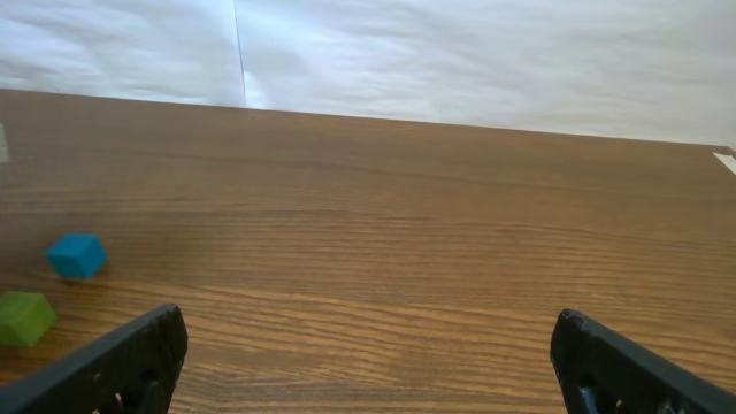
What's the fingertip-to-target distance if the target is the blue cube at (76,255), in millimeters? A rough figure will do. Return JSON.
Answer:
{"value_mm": 314}
